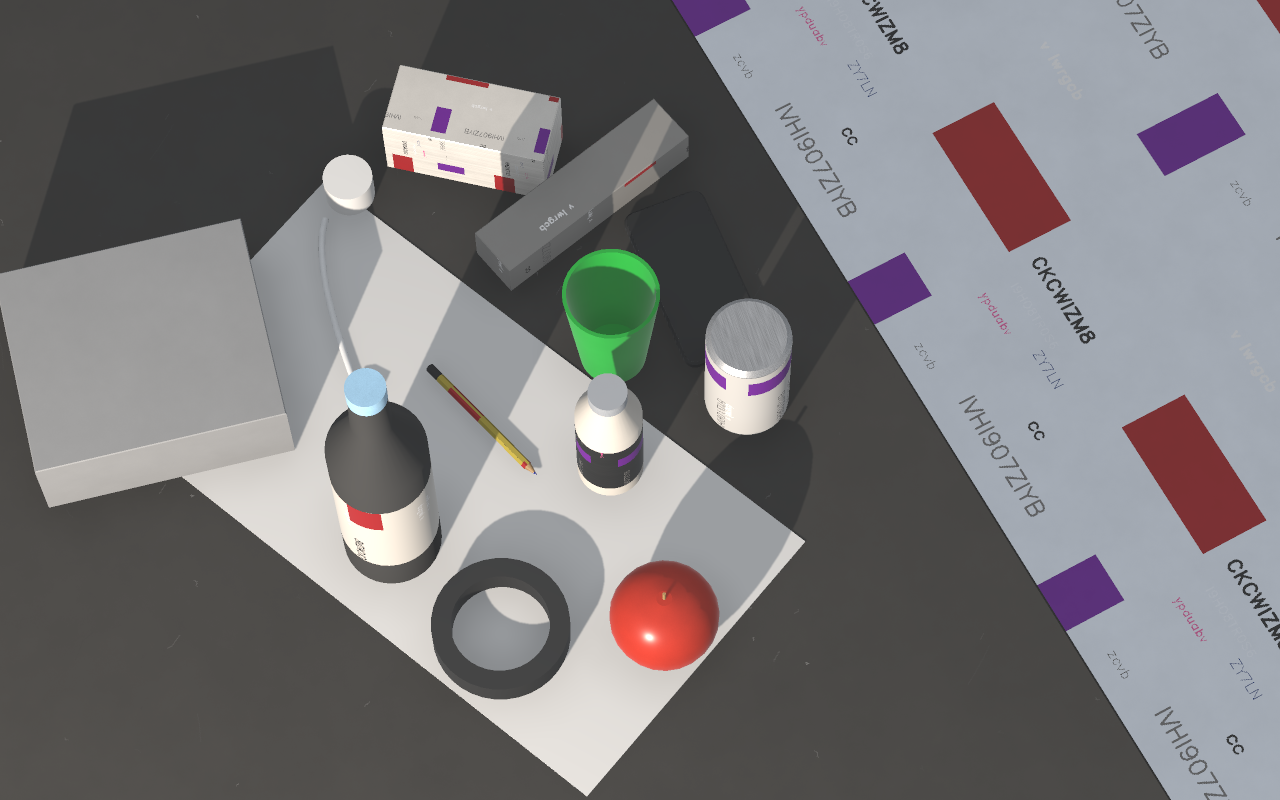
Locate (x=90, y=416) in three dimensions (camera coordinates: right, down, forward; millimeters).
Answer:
(-420, 13, 3090)

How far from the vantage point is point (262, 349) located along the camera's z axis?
3110 millimetres

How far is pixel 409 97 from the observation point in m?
3.198

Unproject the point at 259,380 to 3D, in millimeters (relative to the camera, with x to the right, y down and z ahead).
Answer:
(-292, -15, 3100)

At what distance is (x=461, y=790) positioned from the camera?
10.016ft

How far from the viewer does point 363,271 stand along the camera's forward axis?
3.217 metres

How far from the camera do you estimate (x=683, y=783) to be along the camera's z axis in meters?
3.053

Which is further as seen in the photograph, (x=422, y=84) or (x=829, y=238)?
(x=829, y=238)

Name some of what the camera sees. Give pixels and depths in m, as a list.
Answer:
- bottle (609, 436): 3.040 m
- cup (611, 311): 3.177 m

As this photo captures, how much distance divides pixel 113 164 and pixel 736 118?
504 mm

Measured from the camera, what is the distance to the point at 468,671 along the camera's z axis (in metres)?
3.063

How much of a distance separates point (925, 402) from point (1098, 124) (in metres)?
0.354

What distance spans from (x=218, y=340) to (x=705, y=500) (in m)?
0.396

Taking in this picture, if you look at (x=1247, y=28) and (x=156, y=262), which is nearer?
(x=156, y=262)

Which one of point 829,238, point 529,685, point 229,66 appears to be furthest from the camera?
point 829,238

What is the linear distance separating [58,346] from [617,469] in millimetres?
441

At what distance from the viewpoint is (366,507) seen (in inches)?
116.83

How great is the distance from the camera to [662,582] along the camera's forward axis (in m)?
3.034
